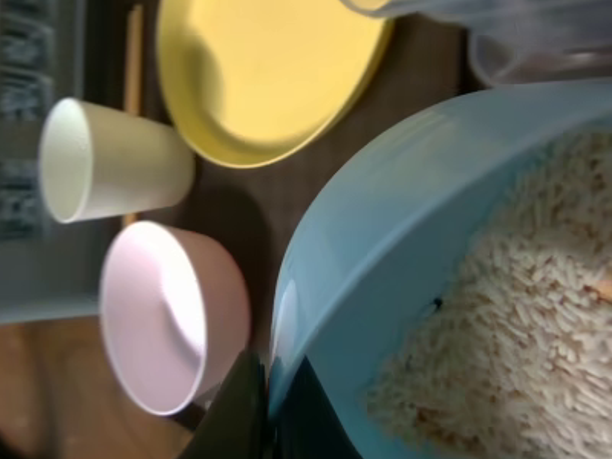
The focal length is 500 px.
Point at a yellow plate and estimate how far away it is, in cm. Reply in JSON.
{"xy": [266, 51], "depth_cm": 29.8}
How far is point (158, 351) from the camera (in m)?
0.361
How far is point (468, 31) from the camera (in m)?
0.211
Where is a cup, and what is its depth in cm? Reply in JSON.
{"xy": [113, 158], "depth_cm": 30.1}
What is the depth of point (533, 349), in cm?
13.4
